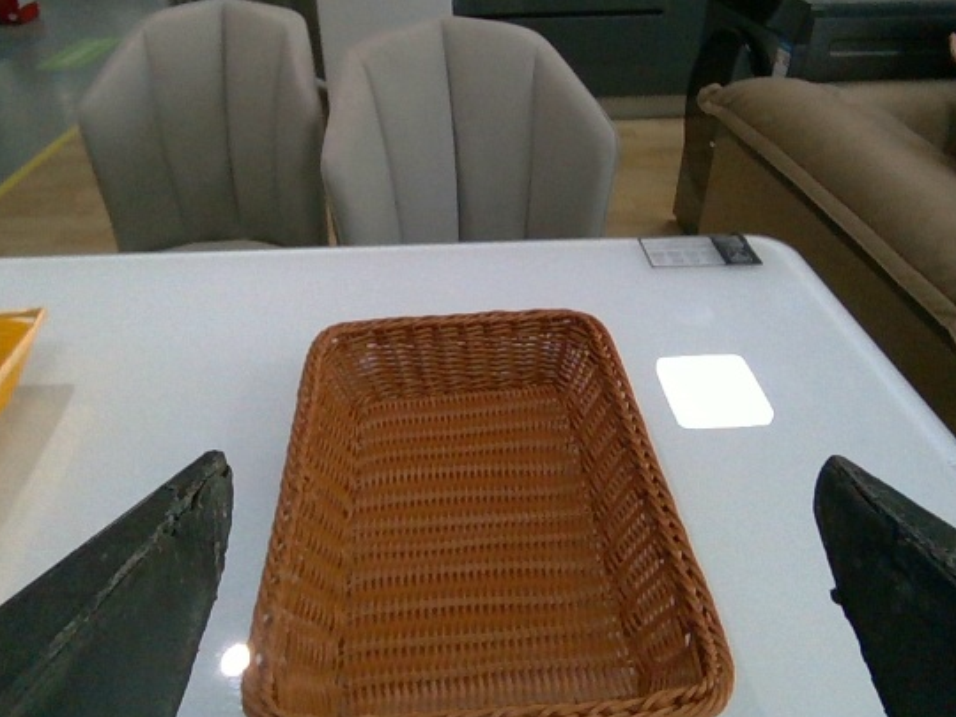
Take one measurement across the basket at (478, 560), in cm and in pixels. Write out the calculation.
Real size ≈ 24.3 cm
Opposite edges: (276, 522), (679, 520)
Size in pixels = √((679 - 276)² + (522 - 520)²) = 403 px
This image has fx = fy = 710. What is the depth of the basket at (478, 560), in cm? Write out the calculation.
Distance = focal length · real size / size in pixels = 710 · 24.3 / 403 = 42.8 cm
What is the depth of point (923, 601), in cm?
7.8
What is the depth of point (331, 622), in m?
0.425
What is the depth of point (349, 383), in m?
0.589
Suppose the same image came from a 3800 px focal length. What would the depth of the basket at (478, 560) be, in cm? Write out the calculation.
Distance = focal length · real size / size in pixels = 3800 · 24.3 / 403 = 229.1 cm
